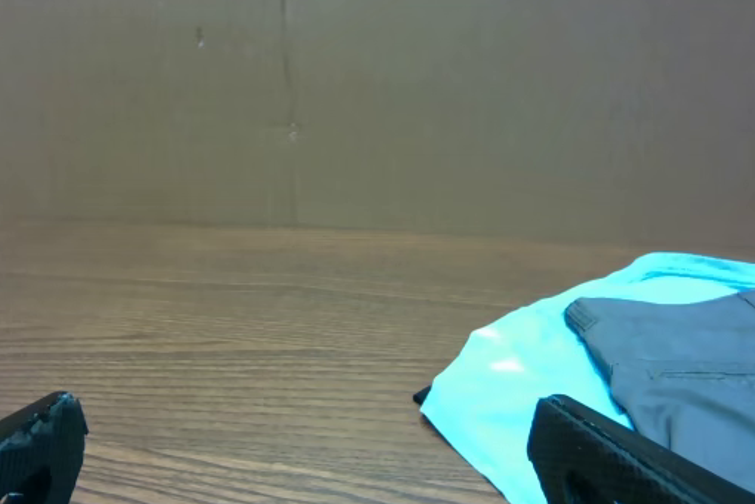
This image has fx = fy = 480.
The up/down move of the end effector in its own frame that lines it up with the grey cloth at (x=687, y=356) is 14.7 centimetres down.
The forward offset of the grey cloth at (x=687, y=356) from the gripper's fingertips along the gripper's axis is 21.0 centimetres.
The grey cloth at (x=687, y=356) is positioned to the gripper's right.
